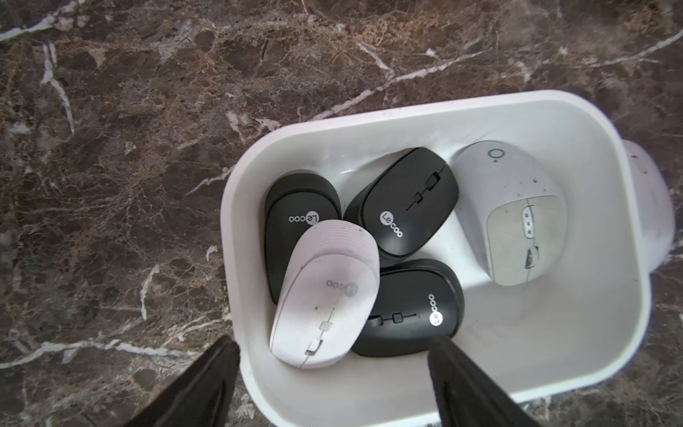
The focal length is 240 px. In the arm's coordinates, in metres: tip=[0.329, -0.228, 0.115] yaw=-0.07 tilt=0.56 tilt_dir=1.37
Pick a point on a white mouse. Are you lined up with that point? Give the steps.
White mouse: at (331, 283)
Going straight down, the gripper lands at: (328, 312)
Gap right in the picture ≈ 0.001 m
Gap up in the picture ≈ 0.015 m
Picture right, in the arm's axes = (cos(yaw), sin(yaw)) = (cos(-0.07), sin(-0.07)) = (0.998, -0.070)
Picture up, in the arm's axes = (-sin(yaw), cos(yaw)) = (0.070, 0.998)
Move = gap right × picture right + gap up × picture up = 0.001 × (0.998, -0.070) + 0.015 × (0.070, 0.998) = (0.002, 0.015) m
New position = tip + move = (0.329, -0.228) + (0.002, 0.015) = (0.331, -0.213) m
Distance to move = √(0.002² + 0.015²) = 0.015 m
Lined up (within 0.02 m)? 0.015 < 0.02, so yes
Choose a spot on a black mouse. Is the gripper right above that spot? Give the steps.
Black mouse: at (402, 208)
Going straight down, the gripper lands at: (328, 312)
Gap right in the picture ≈ 0.053 m
Gap up in the picture ≈ 0.059 m
Picture right, in the arm's axes = (cos(yaw), sin(yaw)) = (cos(-0.07), sin(-0.07)) = (0.998, -0.070)
Picture up, in the arm's axes = (-sin(yaw), cos(yaw)) = (0.070, 0.998)
Move = gap right × picture right + gap up × picture up = 0.053 × (0.998, -0.070) + 0.059 × (0.070, 0.998) = (0.057, 0.055) m
New position = tip + move = (0.329, -0.228) + (0.057, 0.055) = (0.386, -0.173) m
Distance to move = √(0.057² + 0.055²) = 0.079 m
Lined up (within 0.02 m)? 0.079 ≥ 0.02, so no
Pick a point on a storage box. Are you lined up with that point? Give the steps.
Storage box: at (553, 332)
Going straight down, the gripper lands at: (328, 312)
Gap right in the picture ≈ 0.164 m
Gap up in the picture ≈ -0.025 m
Picture right, in the arm's axes = (cos(yaw), sin(yaw)) = (cos(-0.07), sin(-0.07)) = (0.998, -0.070)
Picture up, in the arm's axes = (-sin(yaw), cos(yaw)) = (0.070, 0.998)
Move = gap right × picture right + gap up × picture up = 0.164 × (0.998, -0.070) + (-0.025) × (0.070, 0.998) = (0.162, -0.036) m
New position = tip + move = (0.329, -0.228) + (0.162, -0.036) = (0.491, -0.264) m
Distance to move = √(0.162² + (-0.036)²) = 0.166 m
Lined up (within 0.02 m)? 0.166 ≥ 0.02, so no
